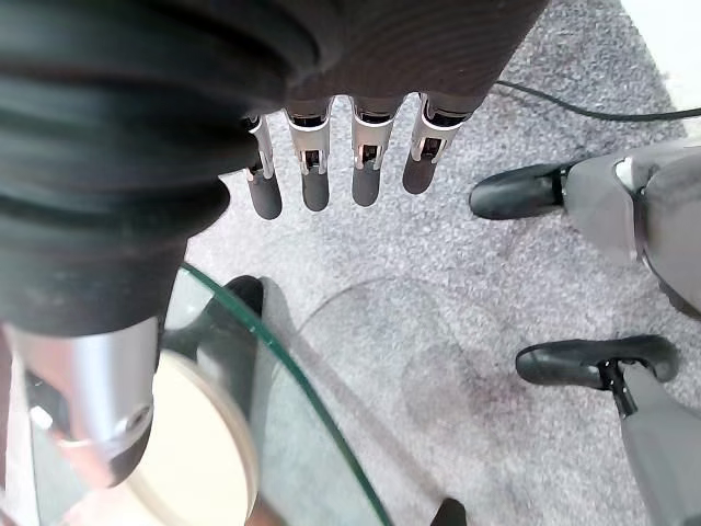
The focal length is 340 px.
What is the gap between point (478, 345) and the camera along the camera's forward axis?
596 mm

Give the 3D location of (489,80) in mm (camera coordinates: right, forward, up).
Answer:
(34, 78, 45)

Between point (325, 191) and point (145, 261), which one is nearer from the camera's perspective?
point (145, 261)

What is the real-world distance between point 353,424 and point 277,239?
43.1 centimetres

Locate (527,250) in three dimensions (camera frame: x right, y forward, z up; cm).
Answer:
(28.9, 52.9, 4.8)

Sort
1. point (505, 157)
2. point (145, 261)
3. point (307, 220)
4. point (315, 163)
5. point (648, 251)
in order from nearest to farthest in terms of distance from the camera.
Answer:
point (145, 261) → point (315, 163) → point (648, 251) → point (505, 157) → point (307, 220)

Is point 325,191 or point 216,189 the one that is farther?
point 325,191

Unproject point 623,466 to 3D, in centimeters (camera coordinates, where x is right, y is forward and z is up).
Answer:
(45.5, 55.5, -29.0)

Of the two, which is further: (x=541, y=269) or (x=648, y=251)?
(x=541, y=269)

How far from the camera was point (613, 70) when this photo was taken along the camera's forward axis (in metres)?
0.43

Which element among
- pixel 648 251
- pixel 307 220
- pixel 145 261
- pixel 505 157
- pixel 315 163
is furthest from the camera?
pixel 307 220

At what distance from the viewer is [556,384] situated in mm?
539

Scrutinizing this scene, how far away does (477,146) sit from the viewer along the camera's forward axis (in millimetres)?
518

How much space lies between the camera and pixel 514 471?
630mm

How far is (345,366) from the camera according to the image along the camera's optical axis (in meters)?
0.73

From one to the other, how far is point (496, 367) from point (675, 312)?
246mm

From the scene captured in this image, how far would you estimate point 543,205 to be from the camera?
1.549 ft

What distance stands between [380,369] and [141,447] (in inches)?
25.84

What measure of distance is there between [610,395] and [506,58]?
2.100 ft

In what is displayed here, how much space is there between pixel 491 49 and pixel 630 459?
43.9 cm

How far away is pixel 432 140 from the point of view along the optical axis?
5.24 inches

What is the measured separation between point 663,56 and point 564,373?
0.42m

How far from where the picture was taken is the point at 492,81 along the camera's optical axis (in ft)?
0.27
